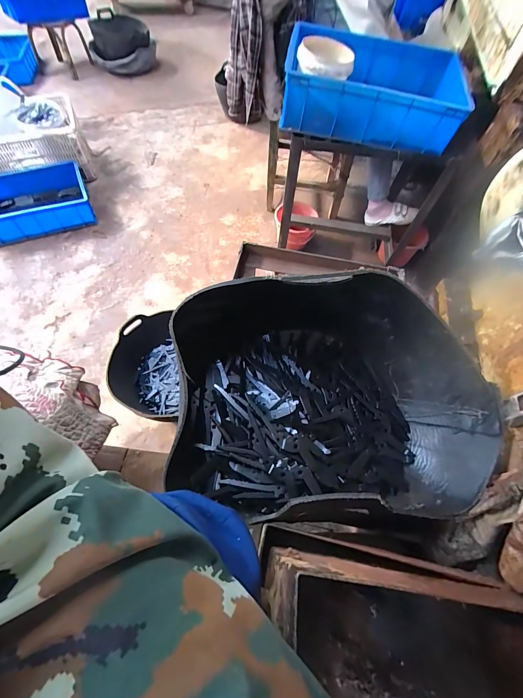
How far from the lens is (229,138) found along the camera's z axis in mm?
2139

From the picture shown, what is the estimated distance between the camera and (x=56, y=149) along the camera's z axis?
1767 millimetres

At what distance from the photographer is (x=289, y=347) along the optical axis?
55.2 centimetres

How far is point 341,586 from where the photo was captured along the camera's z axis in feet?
1.217

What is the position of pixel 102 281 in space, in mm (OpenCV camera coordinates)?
(-791, -333, 1523)

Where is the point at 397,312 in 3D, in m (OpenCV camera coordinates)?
(0.199, -0.054, 0.448)

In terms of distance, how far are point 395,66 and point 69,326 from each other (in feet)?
5.192

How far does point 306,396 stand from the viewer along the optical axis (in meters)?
0.500

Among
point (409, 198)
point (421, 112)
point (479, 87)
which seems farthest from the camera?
point (409, 198)

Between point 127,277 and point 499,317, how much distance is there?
5.028 feet

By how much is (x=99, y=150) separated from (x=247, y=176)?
1121 mm

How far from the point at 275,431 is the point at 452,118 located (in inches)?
39.17

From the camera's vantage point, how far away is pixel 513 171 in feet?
1.741

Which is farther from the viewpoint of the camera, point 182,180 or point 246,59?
point 182,180

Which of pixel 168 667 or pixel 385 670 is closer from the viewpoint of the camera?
pixel 168 667

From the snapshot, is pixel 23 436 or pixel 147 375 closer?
pixel 23 436

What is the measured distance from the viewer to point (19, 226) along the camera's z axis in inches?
63.29

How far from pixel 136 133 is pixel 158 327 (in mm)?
1994

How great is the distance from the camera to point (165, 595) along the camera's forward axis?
6.47 inches

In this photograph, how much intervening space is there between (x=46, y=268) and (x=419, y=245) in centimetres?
185.5

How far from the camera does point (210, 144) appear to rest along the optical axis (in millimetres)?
2122

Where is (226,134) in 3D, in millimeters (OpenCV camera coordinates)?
(-247, -1496, 2146)

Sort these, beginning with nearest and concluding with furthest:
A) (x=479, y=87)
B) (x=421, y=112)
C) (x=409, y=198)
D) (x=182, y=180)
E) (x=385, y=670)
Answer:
(x=385, y=670)
(x=421, y=112)
(x=479, y=87)
(x=409, y=198)
(x=182, y=180)
